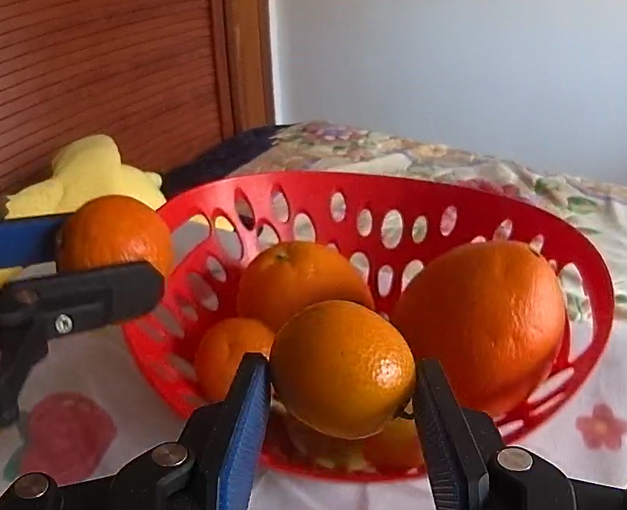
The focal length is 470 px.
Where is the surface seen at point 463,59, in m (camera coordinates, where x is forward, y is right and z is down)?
(1.768, 0.616, -0.808)

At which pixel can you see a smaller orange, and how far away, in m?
(341, 368), 0.107 m

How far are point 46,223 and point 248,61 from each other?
2.097m

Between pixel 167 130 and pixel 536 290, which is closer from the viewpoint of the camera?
pixel 536 290

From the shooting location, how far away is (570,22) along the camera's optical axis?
1454mm

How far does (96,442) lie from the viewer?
253 mm

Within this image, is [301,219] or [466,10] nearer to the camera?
[301,219]

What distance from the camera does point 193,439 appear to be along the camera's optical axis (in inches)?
3.47

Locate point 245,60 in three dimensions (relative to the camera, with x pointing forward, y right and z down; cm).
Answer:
(202.8, -31.8, -88.9)

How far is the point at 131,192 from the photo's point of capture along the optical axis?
2.216ft

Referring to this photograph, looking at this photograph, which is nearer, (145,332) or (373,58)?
(145,332)

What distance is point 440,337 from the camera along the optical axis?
0.187 m

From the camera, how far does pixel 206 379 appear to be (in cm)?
21.4

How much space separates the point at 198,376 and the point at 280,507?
0.082 metres

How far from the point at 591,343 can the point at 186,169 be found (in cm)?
106.2

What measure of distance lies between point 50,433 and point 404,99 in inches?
79.38

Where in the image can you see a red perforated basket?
(321, 195)

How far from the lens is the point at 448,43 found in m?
1.764

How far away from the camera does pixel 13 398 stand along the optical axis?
9.1 centimetres
